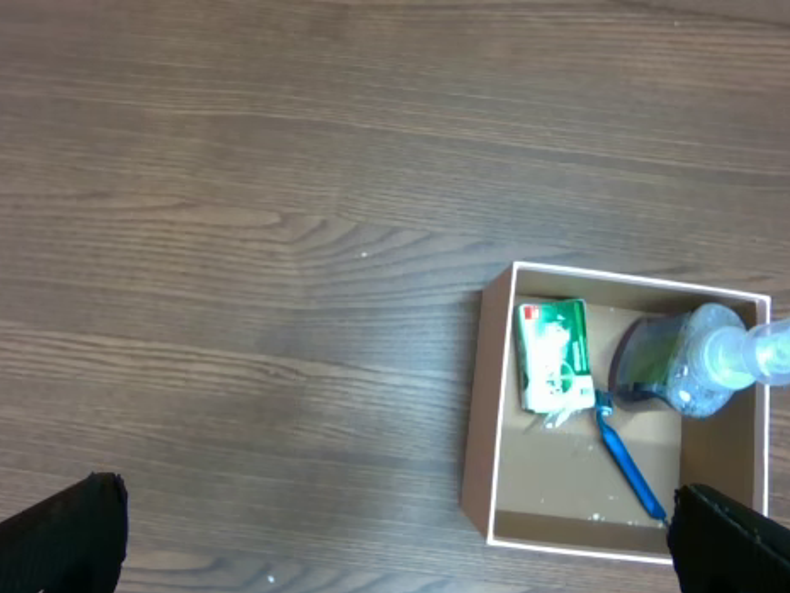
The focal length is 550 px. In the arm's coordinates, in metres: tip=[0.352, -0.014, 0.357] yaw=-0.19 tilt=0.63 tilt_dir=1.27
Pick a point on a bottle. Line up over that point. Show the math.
Bottle: at (692, 357)
Spot straight below the gripper: (365, 422)
Error right in the image: about 0.213 m
Error up in the image: about 0.048 m
Image right, in the arm's axes = (cos(yaw), sin(yaw)) = (cos(-0.19), sin(-0.19)) = (0.982, -0.189)
Image up, in the arm's axes = (-sin(yaw), cos(yaw)) = (0.189, 0.982)
Move = error right * image right + error up * image up = 0.213 * (0.982, -0.189) + 0.048 * (0.189, 0.982) = (0.218, 0.007) m
Target = tip + move = (0.352, -0.014) + (0.218, 0.007) = (0.570, -0.007) m
Length of the move = sqrt(0.218^2 + 0.007^2) = 0.218 m
Lined up already (within 0.02 m)? 0.218 >= 0.02, so no
